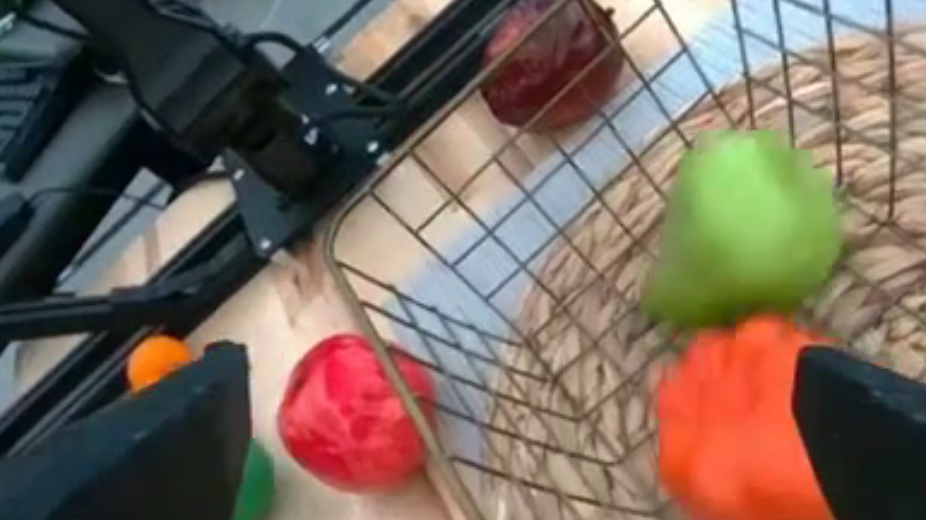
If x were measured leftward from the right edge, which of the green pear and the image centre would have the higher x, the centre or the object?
the centre

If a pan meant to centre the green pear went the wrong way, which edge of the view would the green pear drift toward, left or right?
right

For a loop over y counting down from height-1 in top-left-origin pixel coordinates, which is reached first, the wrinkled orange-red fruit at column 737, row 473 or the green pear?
the wrinkled orange-red fruit

